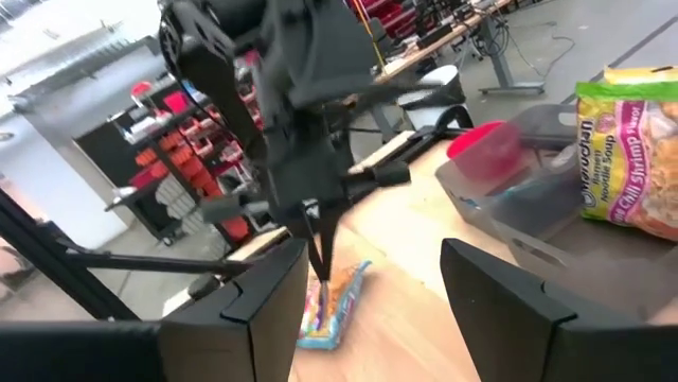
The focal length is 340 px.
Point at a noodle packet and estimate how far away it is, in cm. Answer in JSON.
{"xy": [627, 113], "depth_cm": 30.2}
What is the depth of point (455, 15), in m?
2.585
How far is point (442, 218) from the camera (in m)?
0.528
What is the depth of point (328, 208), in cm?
30.1
